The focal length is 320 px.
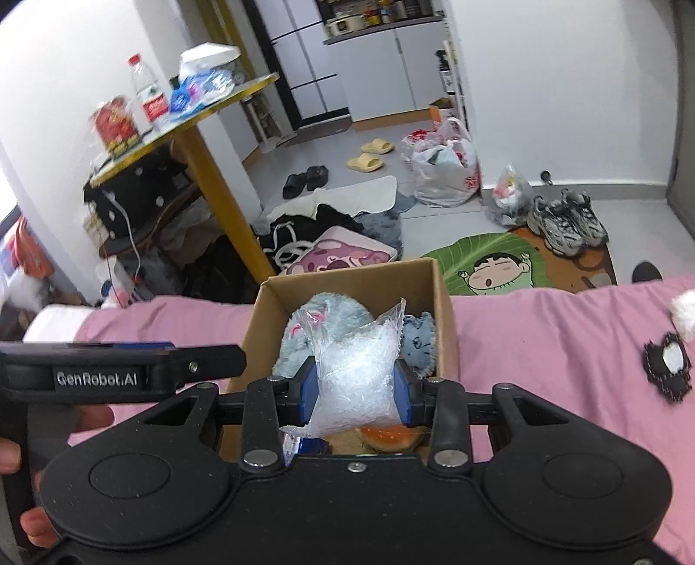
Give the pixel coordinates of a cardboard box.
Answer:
(256, 335)

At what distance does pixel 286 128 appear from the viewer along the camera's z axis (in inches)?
106.69

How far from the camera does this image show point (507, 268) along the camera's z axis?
0.94m

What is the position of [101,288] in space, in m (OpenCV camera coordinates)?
(-1.011, 0.003, 0.995)

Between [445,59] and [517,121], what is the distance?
0.45m

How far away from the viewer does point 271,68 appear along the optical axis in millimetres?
2343

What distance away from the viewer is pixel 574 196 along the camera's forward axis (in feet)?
2.94

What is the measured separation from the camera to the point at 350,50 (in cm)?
179.2

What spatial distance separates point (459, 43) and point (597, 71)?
1.665 ft

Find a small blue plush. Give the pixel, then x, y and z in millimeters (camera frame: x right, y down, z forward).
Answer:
(418, 339), at (49, 41, 253)

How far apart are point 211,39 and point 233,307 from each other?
296.0 centimetres

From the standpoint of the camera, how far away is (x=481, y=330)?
0.990 feet

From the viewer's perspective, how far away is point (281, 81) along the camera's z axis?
8.057 feet

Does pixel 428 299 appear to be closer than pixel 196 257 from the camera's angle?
Yes

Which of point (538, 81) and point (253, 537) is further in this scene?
point (538, 81)

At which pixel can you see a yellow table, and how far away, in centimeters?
(195, 117), 49.3 centimeters

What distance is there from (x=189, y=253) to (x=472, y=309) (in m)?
1.35

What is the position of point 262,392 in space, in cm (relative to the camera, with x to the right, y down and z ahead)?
(-2.7, 3.0, 8.7)

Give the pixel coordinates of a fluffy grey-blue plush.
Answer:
(300, 335)

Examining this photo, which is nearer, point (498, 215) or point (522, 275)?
point (522, 275)

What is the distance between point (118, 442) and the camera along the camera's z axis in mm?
50

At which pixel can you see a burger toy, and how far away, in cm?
[387, 437], 22.3 cm
